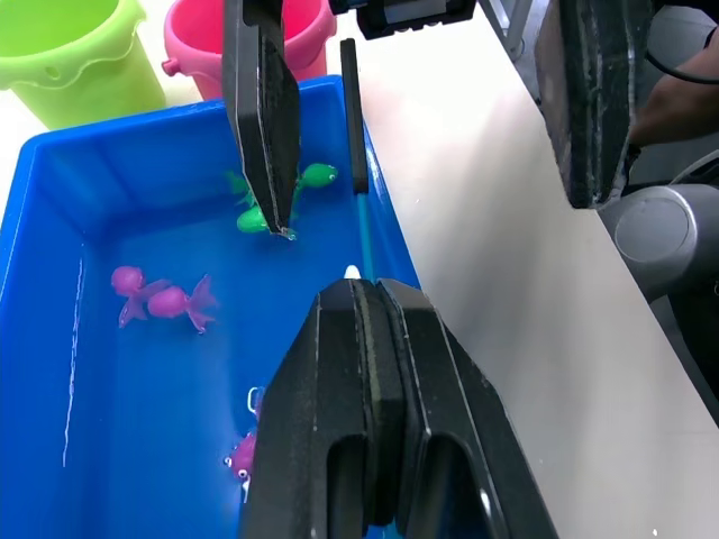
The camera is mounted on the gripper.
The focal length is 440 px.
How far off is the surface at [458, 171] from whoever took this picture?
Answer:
13.1 inches
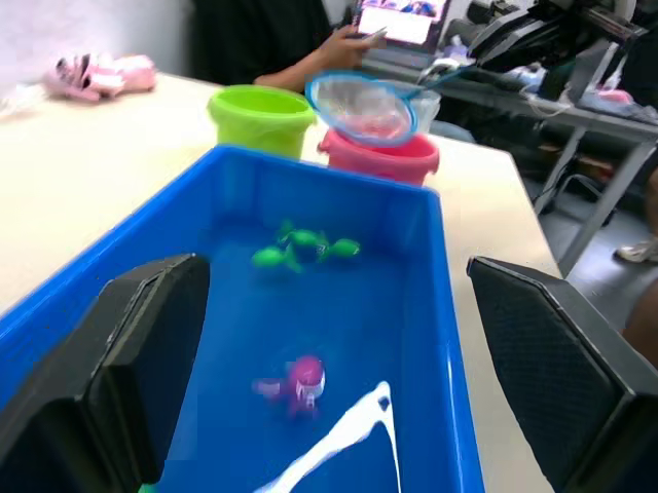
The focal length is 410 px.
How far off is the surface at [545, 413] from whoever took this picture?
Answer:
2.7 inches
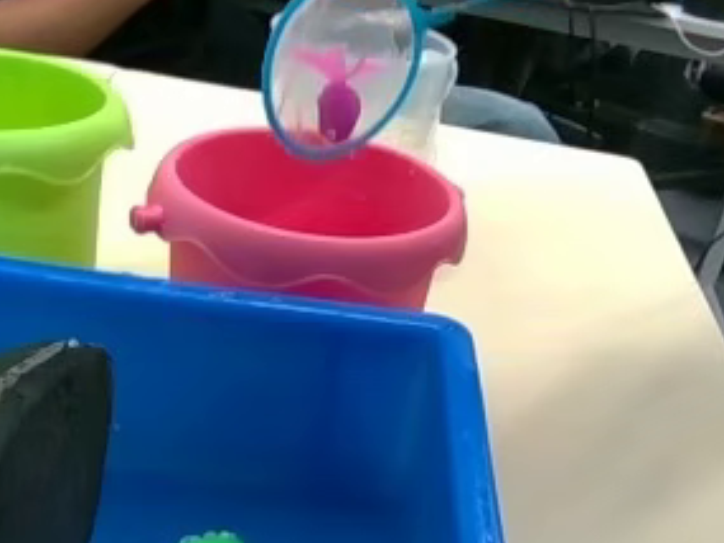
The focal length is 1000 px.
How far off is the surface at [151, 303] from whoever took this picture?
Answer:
11.6 inches
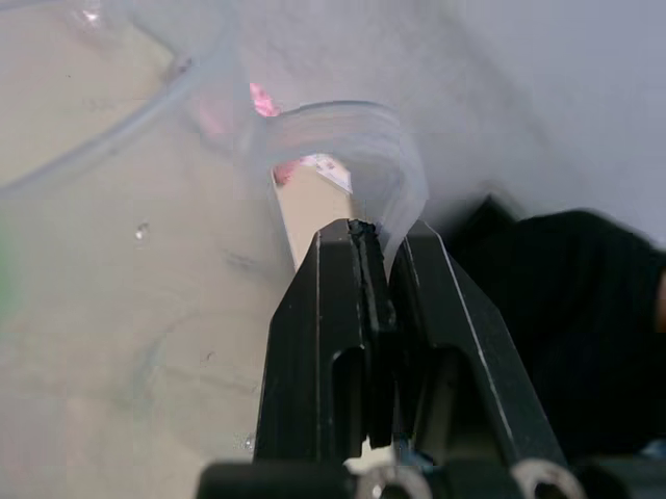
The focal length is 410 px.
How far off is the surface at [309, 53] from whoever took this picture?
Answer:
25.1 inches
